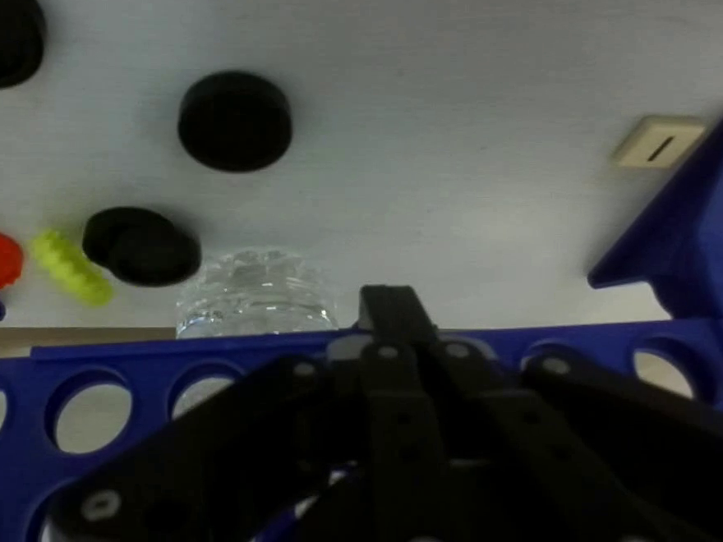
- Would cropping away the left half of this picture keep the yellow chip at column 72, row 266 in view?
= no
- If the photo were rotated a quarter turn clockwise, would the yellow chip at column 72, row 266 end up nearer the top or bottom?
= top
